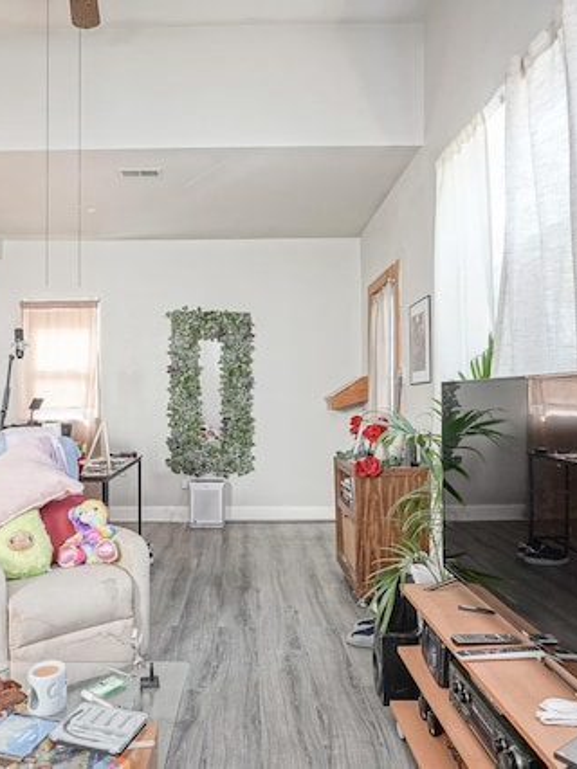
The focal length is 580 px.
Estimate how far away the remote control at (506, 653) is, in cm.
155.6
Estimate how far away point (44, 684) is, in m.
1.559
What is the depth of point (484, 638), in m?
1.636
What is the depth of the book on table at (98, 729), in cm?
147.1
